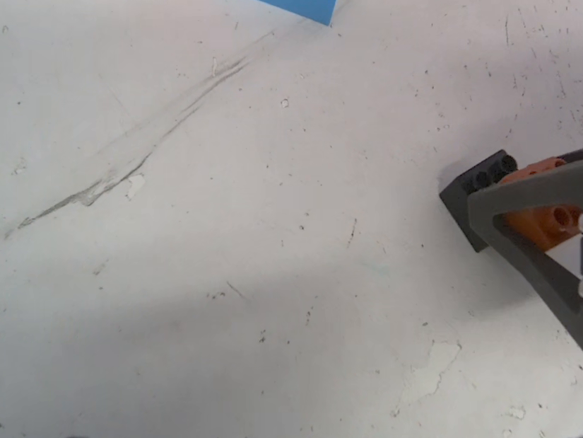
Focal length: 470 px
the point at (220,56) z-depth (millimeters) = 231
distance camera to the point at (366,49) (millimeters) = 245
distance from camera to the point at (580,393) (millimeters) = 201
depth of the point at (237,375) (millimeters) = 187
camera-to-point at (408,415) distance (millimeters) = 190
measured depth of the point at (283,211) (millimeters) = 210
